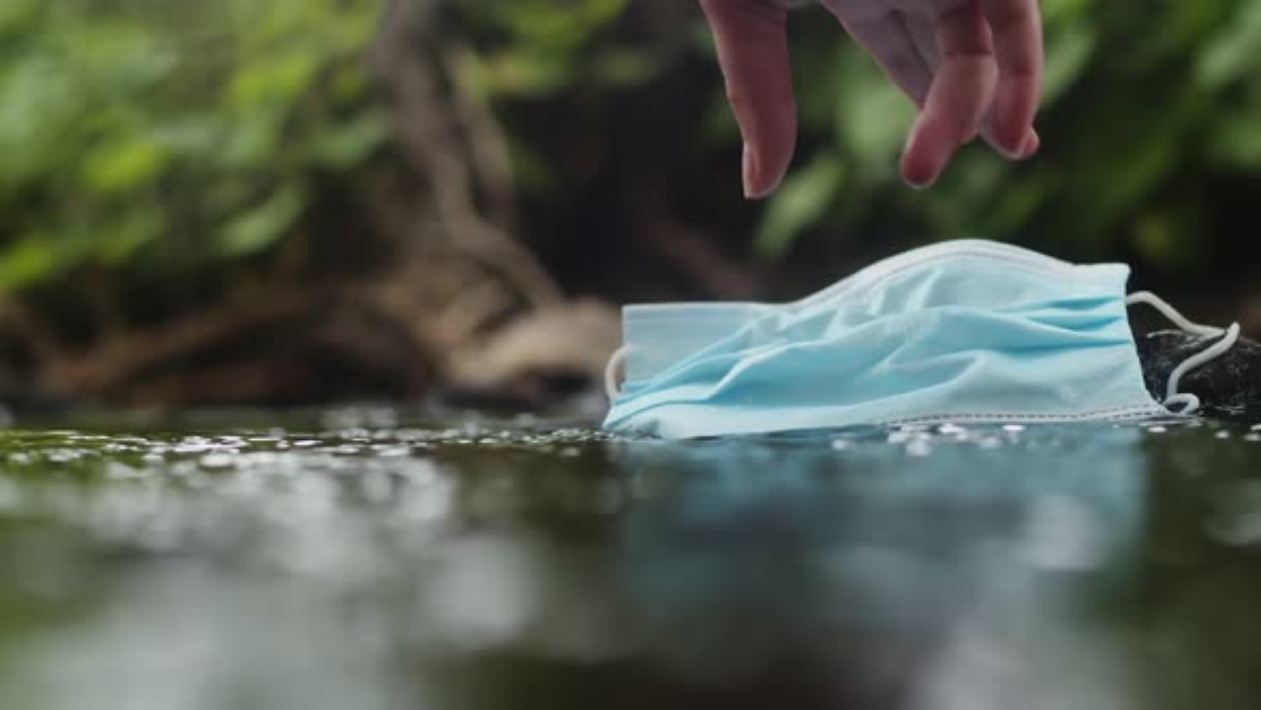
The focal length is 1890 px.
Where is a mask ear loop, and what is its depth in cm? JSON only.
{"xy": [1191, 360], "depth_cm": 60.0}
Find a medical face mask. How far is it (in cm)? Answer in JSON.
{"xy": [900, 349], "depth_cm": 59.8}
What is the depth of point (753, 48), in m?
0.533
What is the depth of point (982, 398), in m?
0.579
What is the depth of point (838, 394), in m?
0.600
